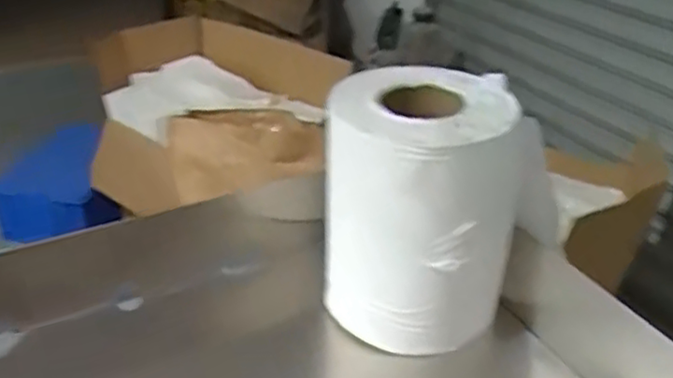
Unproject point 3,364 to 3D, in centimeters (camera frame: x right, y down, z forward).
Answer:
(-34.0, 17.9, 68.7)

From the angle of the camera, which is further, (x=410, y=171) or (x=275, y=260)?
(x=275, y=260)

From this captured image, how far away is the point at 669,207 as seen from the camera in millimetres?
1859

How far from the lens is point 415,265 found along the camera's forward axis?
0.607 m

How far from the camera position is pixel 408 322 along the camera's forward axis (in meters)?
0.637

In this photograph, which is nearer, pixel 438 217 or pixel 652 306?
pixel 438 217

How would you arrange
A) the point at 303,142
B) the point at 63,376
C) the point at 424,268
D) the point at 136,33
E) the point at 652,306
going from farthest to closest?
the point at 136,33 → the point at 652,306 → the point at 303,142 → the point at 63,376 → the point at 424,268

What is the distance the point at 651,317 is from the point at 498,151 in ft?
5.416

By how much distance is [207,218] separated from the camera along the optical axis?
718 millimetres

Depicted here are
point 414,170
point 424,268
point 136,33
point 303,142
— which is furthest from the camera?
point 136,33

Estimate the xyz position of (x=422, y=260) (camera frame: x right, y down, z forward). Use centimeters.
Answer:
(7.7, 6.4, 60.2)

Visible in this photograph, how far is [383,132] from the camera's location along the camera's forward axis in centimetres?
55.5

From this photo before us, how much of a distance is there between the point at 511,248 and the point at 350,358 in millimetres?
242

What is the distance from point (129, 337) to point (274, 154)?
2.270 feet

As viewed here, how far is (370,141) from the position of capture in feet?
1.845

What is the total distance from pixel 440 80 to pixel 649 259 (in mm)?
1551

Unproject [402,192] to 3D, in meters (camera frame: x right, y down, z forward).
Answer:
(0.055, 0.003, 0.566)

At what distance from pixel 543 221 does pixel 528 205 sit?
1.03 inches

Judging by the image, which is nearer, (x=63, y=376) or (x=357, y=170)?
(x=357, y=170)

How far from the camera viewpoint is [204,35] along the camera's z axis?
2.384 m

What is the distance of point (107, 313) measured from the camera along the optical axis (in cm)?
69.5

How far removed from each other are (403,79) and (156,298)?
0.341 metres

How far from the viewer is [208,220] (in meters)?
0.719
